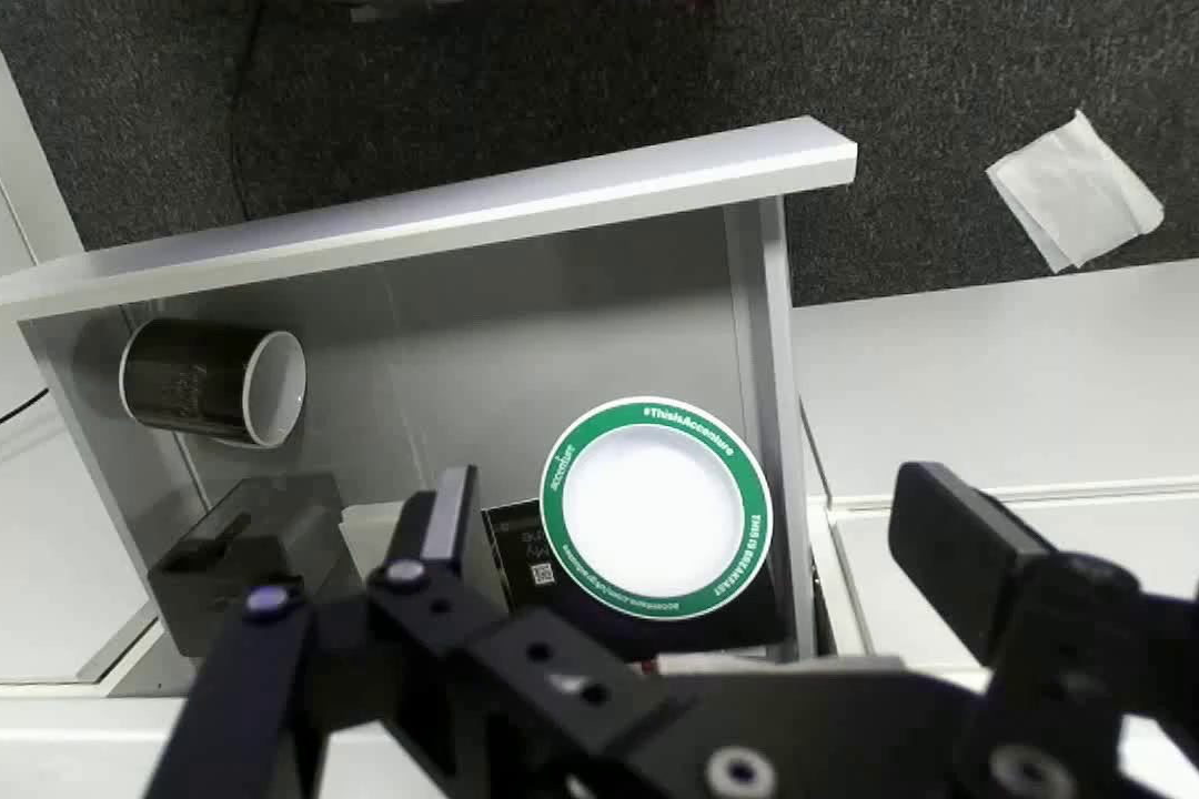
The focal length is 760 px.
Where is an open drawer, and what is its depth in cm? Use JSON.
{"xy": [554, 311], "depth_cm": 54.9}
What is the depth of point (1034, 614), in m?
0.096
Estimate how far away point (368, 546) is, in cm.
63.8
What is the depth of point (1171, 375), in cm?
71.5
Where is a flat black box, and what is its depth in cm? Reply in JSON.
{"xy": [545, 554], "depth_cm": 61.8}
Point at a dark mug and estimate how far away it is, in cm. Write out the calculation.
Location: (210, 382)
Edge pixels: (204, 436), (221, 322)
Size in the image = √((221 - 204)² + (436 - 322)²) = 115 px
Real size ≈ 8.3 cm
Distance from the camera = focal length × real size / size in the image = 760 × 8.3 / 115 = 54.9 cm
